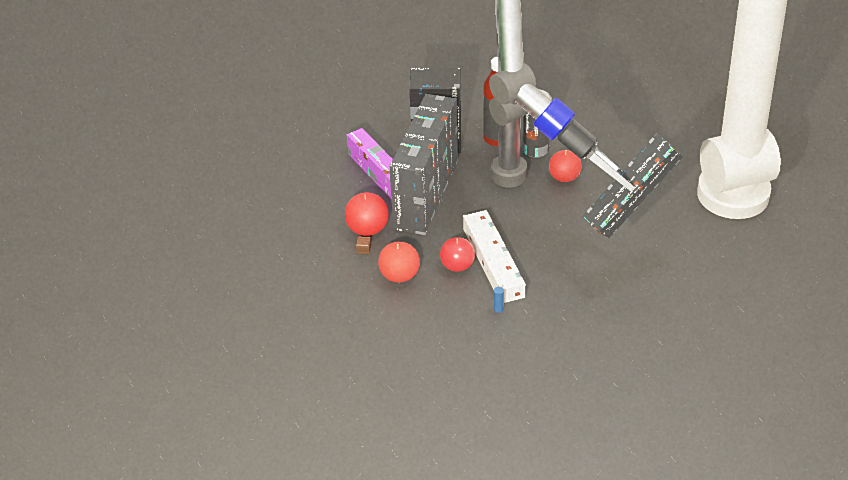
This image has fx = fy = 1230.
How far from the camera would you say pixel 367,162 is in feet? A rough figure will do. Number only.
8

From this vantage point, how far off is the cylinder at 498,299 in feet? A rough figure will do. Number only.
7

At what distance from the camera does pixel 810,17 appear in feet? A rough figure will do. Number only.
9

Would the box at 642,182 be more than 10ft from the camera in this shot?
Nope

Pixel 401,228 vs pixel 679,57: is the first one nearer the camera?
Yep

